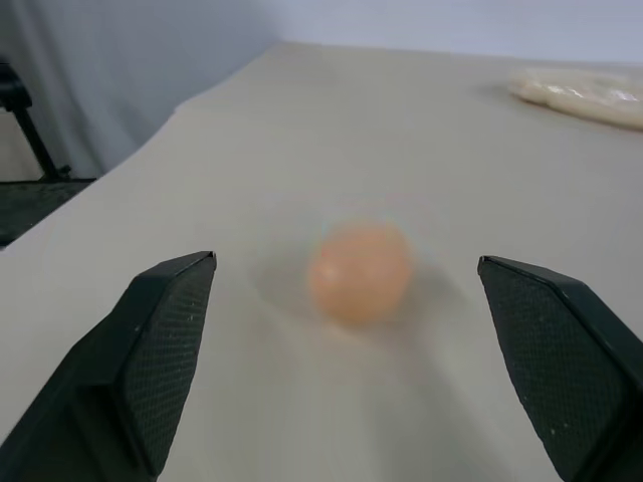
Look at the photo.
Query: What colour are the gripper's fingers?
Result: Black or very dark grey
Query: Between the egg located at 360,270 and the point at 125,71, which is nearer the lens?
Result: The egg located at 360,270
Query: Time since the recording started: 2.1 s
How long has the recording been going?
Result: The recording has been going for 2.1 seconds.
Query: Which is closest to the camera between the point at 292,345 and the point at 148,146?
Result: The point at 292,345
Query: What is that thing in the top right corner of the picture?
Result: It is a pale, shiny item that looks like something wrapped in clear plastic.
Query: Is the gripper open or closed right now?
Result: It is open
Query: how far between the egg located at 360,270 and the point at 350,386
(in centimetres) A rough figure will do.
Result: Around 4 cm
Query: Using depth, how far is the point at 148,146 from the point at 488,279? (in centimetres) A rough figure will do.
Result: Around 30 cm
